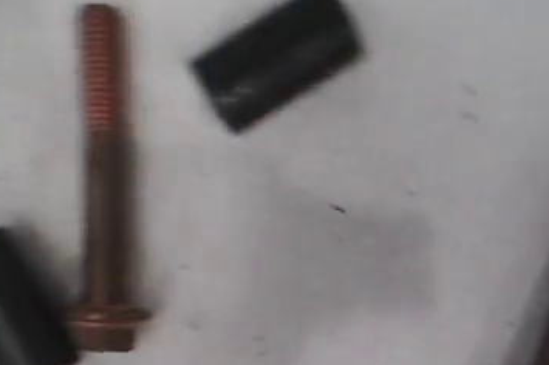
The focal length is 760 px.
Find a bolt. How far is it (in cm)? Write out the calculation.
Location: (99, 184)
Endpoints: (107, 352), (121, 12)
Size in pixels = sqrt((121 - 107)**2 + (352 - 12)**2) = 340 px
True size ~ 7.5 cm
Depth = focal length * true size / size in pixels = 760 * 7.5 / 340 = 16.8 cm
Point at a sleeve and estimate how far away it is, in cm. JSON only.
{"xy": [5, 311], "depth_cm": 16.3}
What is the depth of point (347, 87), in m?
0.176
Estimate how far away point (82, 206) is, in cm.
17.6
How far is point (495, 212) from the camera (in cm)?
18.1
